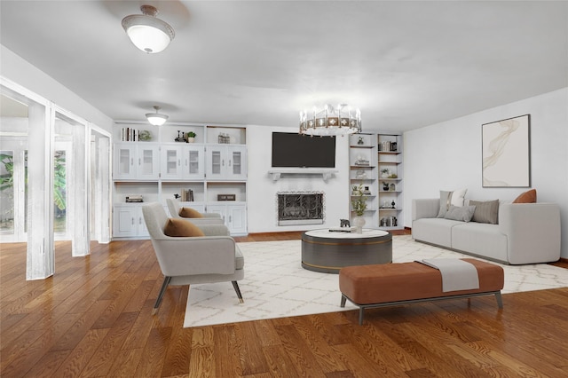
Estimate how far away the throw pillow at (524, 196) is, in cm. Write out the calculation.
Endpoints: (513, 201), (536, 200)
Physical size ~ 35.6 cm
Size in pixels = sqrt((536 - 513)**2 + (201 - 200)**2) = 23 px
Focal length ~ 330 px
Depth = focal length * physical size / size in pixels = 330 * 35.6 / 23 = 510.8 cm
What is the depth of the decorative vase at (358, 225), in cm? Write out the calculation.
Endpoints: (359, 215), (359, 233)
Physical size ~ 24.9 cm
Size in pixels = 233 - 215 = 18 px
Depth = focal length * physical size / size in pixels = 330 * 24.9 / 18 = 456.5 cm
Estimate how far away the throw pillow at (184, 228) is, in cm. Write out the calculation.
Endpoints: (164, 232), (203, 232)
Physical size ~ 35.9 cm
Size in pixels = 203 - 164 = 39 px
Depth = focal length * physical size / size in pixels = 330 * 35.9 / 39 = 303.8 cm
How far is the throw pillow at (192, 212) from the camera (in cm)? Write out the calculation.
Endpoints: (178, 213), (202, 214)
Physical size ~ 35.9 cm
Size in pixels = sqrt((202 - 178)**2 + (214 - 213)**2) = 24 px
Depth = focal length * physical size / size in pixels = 330 * 35.9 / 24 = 493.6 cm
